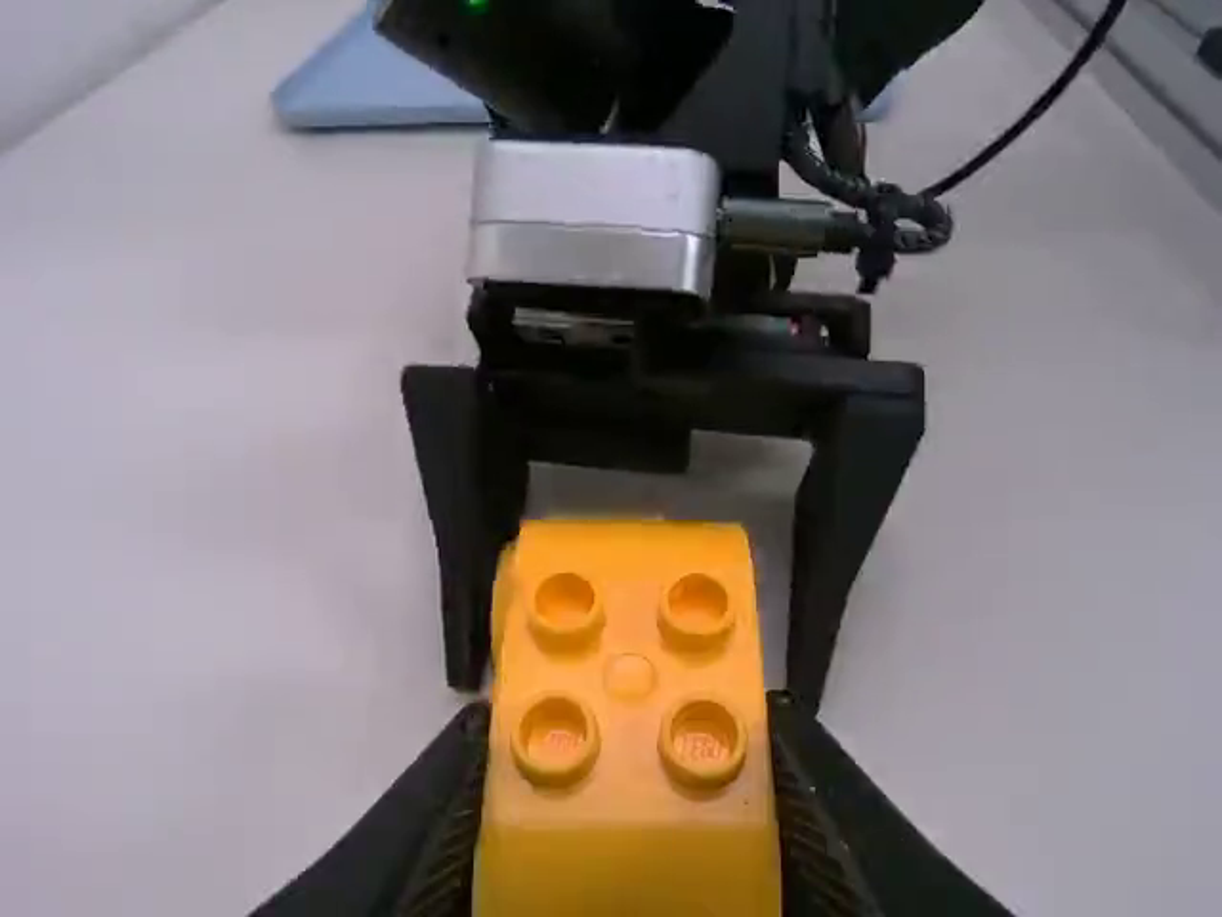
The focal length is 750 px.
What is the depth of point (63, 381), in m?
0.299
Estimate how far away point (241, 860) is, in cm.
17.3
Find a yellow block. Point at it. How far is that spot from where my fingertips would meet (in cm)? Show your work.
Where the fingertips would meet: pixel (631, 736), depth ≈ 9.5 cm
Yellow block: pixel (631, 768), depth ≈ 8.2 cm
Forward = object depth − fingertip depth = 8.2 − 9.5 = -1.3 cm
Right of the fingertips ≈ 0.0 cm
Down from the fingertips ≈ -0.1 cm
Total distance = √(forward² + right² + down²) = √((-1.3)² + 0.0² + (-0.1)²) = 1.3 cm
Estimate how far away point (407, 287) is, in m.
0.333
